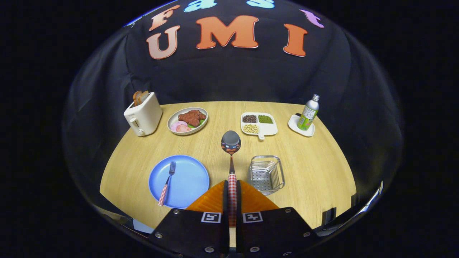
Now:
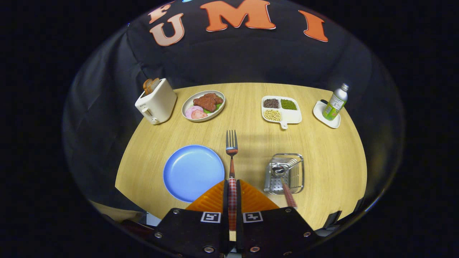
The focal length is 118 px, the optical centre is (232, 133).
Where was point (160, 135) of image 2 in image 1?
[145, 146]
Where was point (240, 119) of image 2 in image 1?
[221, 133]
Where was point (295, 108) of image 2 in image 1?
[271, 122]
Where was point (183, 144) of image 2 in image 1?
[167, 154]
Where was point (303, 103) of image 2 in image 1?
[279, 117]
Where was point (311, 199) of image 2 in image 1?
[297, 199]
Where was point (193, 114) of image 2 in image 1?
[178, 128]
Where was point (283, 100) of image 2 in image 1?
[260, 116]
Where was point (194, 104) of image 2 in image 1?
[179, 119]
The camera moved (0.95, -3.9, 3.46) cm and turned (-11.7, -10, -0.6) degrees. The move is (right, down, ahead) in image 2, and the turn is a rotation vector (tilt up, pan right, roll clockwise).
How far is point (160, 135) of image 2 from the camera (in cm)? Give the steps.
Match in image 1: (145, 146)
Lens distortion: too large to triangulate
Estimated depth ≈ 44.8 cm
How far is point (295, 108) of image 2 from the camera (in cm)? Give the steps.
Match in image 1: (271, 122)
Lens distortion: too large to triangulate
Estimated depth ≈ 40.8 cm
